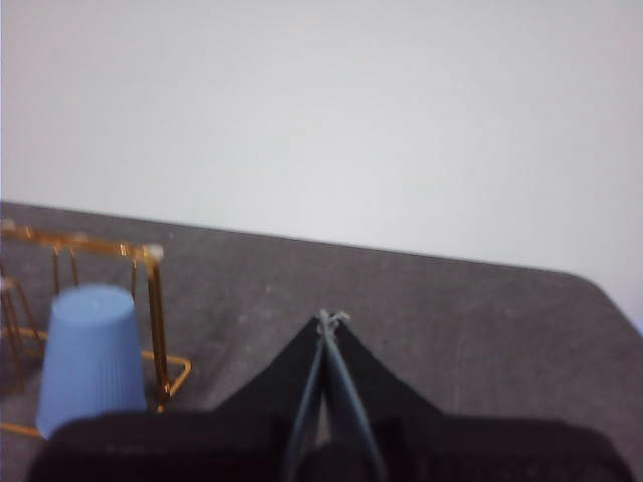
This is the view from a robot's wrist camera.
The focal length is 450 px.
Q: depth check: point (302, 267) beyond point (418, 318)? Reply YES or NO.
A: YES
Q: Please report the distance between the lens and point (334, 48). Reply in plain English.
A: Looks like 70.0 centimeters.
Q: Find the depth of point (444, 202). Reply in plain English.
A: 79.2 centimeters.
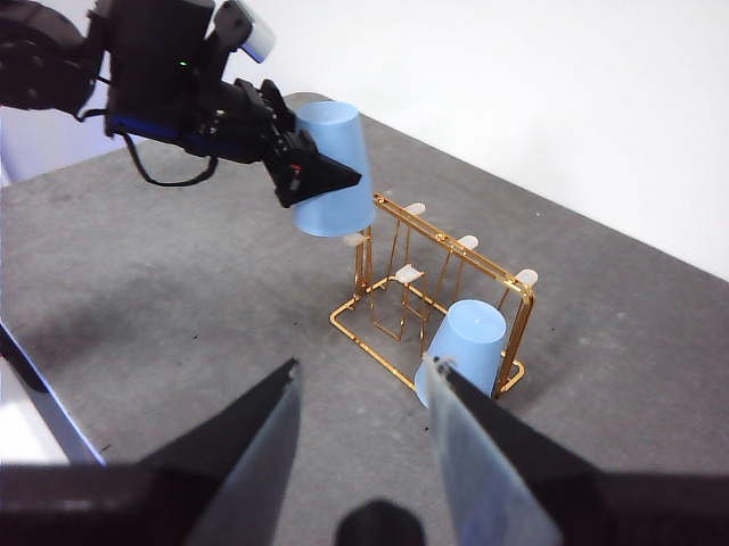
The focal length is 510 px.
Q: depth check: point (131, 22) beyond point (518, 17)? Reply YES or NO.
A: NO
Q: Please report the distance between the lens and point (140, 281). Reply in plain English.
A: Looks like 68.5 centimeters.
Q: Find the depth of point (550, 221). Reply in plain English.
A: 85.3 centimeters.
